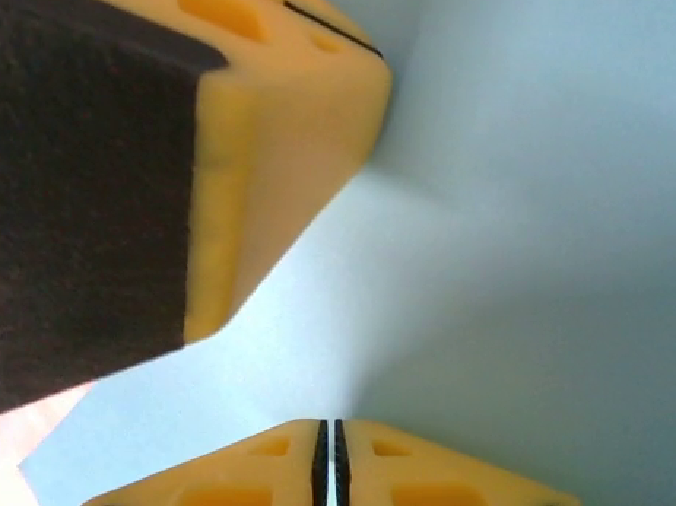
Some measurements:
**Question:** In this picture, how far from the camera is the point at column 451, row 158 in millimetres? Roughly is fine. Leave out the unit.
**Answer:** 78

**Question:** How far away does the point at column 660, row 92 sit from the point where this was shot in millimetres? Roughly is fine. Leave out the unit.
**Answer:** 62

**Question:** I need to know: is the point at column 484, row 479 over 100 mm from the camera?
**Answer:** no

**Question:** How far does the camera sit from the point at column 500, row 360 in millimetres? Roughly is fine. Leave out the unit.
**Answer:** 80

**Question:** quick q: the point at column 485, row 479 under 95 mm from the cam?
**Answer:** yes

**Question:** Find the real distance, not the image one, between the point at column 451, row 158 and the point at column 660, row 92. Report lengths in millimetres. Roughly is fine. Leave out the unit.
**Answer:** 26

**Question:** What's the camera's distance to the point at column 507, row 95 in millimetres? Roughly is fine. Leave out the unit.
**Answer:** 72

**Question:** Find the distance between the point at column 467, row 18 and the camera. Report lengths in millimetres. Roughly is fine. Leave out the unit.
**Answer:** 73

